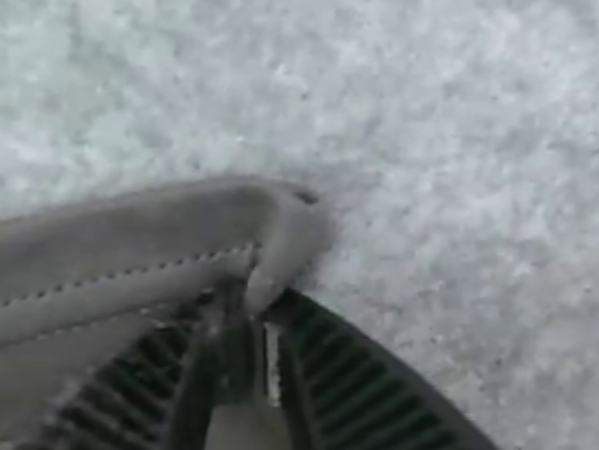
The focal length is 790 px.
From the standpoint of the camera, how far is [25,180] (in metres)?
0.113

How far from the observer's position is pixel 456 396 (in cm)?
12.9

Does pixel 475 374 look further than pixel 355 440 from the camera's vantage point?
Yes

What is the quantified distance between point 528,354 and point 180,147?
0.064 m

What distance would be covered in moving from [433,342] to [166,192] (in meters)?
0.048

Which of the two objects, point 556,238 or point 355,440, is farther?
point 556,238

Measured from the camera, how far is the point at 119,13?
0.107 m

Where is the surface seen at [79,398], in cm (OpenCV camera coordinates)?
(-2.8, 2.2, 10.3)

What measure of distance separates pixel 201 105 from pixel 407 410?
5.0 centimetres

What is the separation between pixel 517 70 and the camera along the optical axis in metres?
0.113

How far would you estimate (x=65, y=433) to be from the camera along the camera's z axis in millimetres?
97

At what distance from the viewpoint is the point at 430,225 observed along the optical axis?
0.393ft

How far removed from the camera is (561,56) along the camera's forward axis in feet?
0.371

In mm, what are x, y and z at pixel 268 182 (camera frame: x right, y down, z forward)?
(-5, -6, 115)

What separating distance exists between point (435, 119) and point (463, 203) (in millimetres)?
14

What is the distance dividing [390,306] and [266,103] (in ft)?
0.121

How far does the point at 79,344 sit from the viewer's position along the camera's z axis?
0.409 feet

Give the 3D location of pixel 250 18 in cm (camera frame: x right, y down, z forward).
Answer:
(-0.7, -2.9, 10.9)

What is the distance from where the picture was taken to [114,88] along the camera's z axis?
11.0 cm
